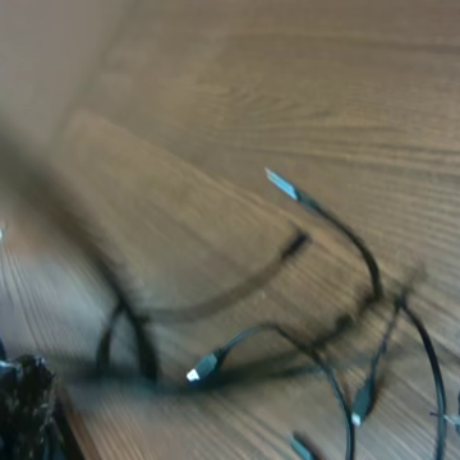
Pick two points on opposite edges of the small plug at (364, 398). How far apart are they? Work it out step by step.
Real size ≈ 3.8 cm
Opposite edges: (356, 424), (372, 377)
Size in pixels = √((372 − 356)² + (424 − 377)²) = 50 px
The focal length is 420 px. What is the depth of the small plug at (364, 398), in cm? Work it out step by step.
Distance = focal length × real size ÷ size in pixels = 420 × 3.8 ÷ 50 = 31.9 cm
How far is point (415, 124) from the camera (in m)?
0.38
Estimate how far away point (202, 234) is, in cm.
50.0
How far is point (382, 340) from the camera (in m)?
0.33
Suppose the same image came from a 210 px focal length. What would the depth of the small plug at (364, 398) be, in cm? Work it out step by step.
Distance = focal length × real size ÷ size in pixels = 210 × 3.8 ÷ 50 = 16.0 cm
